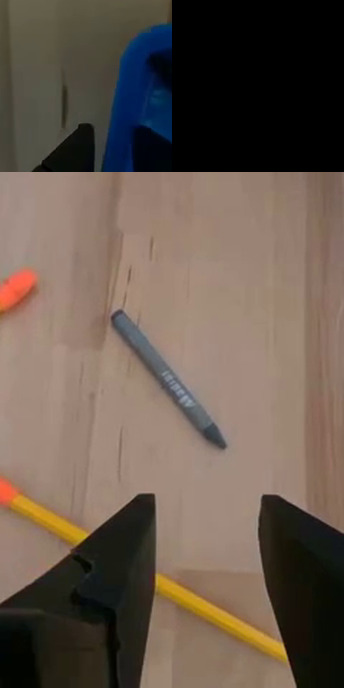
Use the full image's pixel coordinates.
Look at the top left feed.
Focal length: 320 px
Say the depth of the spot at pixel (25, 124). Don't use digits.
Fourteen centimetres
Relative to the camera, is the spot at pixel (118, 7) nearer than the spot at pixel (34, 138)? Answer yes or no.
Yes
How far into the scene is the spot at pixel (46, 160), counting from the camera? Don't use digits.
Eight centimetres
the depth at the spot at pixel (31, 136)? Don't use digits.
Fourteen centimetres
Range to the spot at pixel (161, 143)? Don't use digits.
Nine centimetres
